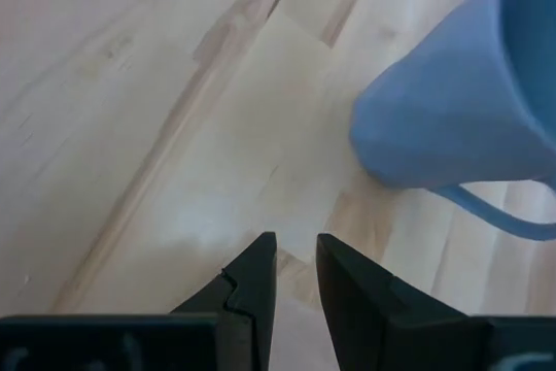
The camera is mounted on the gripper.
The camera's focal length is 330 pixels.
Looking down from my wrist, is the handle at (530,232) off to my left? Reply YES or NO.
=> NO
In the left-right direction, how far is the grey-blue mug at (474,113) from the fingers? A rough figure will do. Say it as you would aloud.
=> Right: sixty-nine millimetres
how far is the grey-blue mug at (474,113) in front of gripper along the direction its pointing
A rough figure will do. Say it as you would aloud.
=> Thirty-three millimetres
